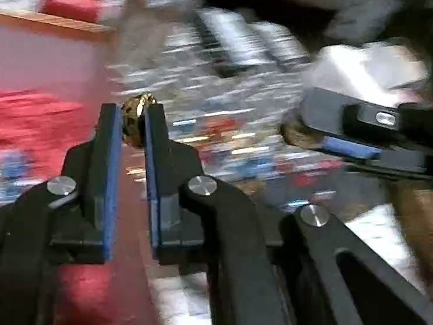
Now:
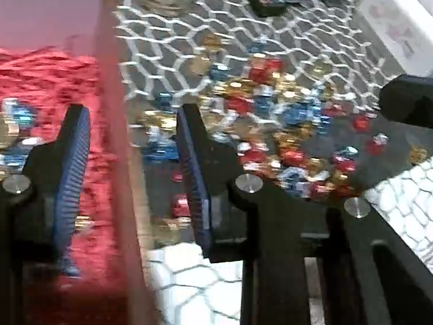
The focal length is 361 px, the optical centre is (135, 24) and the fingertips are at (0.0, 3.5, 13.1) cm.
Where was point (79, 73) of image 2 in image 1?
[66, 117]
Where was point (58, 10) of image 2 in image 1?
[52, 57]
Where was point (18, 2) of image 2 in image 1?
[13, 43]
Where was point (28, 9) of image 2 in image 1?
[21, 50]
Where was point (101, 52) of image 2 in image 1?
[87, 100]
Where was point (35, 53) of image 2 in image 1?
[23, 93]
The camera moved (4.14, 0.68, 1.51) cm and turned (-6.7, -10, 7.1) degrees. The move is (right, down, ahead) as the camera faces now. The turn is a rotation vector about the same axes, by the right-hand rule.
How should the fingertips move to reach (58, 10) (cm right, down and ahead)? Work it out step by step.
In image 1: (52, 57)
Lens distortion: small
With the camera's turn undone = (52, 57) rotated by (6.7, 10, -7.1) degrees = (119, 20)
Shift in x = 119 − 58 = 61 px
Pixels from centre = 119 − 135 = -16 px
Depth = (focal length × move right − pixels from centre × move ahead) ÷ shift = (361 × 4.14 − (-16) × 1.51) ÷ 61 = (1494.54 − (-24.16)) ÷ 61 = 1518.7 ÷ 61 = 24.9 cm
Right of the camera = (x − centre x) × depth ÷ focal length = (58 − 135) × 24.9 ÷ 361 = -5.3 cm
Down from the camera = (y − centre y) × depth ÷ focal length = (10 − 24) × 24.9 ÷ 361 = -1.0 cm
Offset = (right, down, depth) − fingertips = (-5.3, -1.0, 24.9) − (0.0, 3.5, 13.1) = (-5.3, -4.5, 11.8) cm
Would the fingertips close on that exact spot? no
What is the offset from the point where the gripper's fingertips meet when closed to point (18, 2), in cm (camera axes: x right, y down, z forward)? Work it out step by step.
In image 1: (13, 43)
Lens distortion: small
With the camera's turn undone = (13, 43) rotated by (6.7, 10, -7.1) degrees = (81, 11)
Shift in x = 81 − 18 = 63 px
Pixels from centre = 81 − 135 = -54 px
Depth = (focal length × move right − pixels from centre × move ahead) ÷ shift = (361 × 4.14 − (-54) × 1.51) ÷ 63 = (1494.54 − (-81.54)) ÷ 63 = 1576.08 ÷ 63 = 25.0 cm
Right of the camera ≈ -8.3 cm
Down from the camera ≈ -1.6 cm
Offset = (right, down, depth) − fingertips = (-8.3, -1.6, 25.0) − (0.0, 3.5, 13.1) = (-8.3, -5.1, 11.9) cm
Would the fingertips close on that exact spot? no
